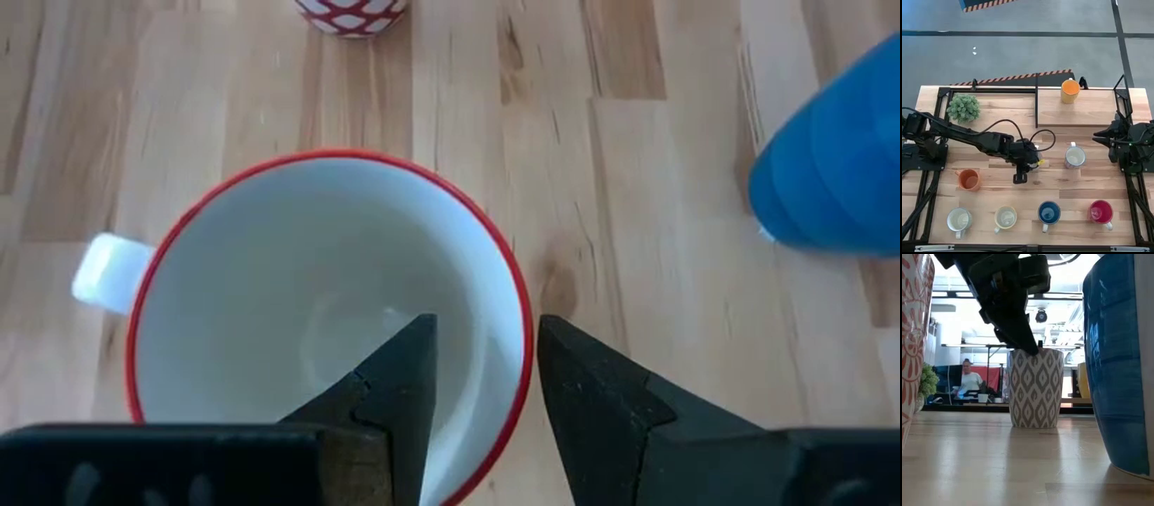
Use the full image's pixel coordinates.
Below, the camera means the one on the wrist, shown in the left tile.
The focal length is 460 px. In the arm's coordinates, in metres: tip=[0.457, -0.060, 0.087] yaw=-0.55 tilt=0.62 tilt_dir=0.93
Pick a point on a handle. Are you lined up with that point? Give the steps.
Handle: at (110, 270)
Spot straight below the gripper: (495, 336)
Offset right in the image ≈ -0.088 m
Offset up in the image ≈ 0.014 m
Image right, in the arm's axes = (cos(yaw), sin(yaw)) = (cos(-0.55), sin(-0.55)) = (0.853, -0.523)
Image up, in the arm's axes = (-sin(yaw), cos(yaw)) = (0.523, 0.853)
Move = offset right · image right + offset up · image up = -0.088 · (0.853, -0.523) + 0.014 · (0.523, 0.853) = (-0.068, 0.058) m
New position = tip + move = (0.457, -0.060) + (-0.068, 0.058) = (0.389, -0.002) m
Length of the move = √((-0.068)² + 0.058²) = 0.089 m
Lined up (within 0.02 m)? 0.089 ≥ 0.02, so no
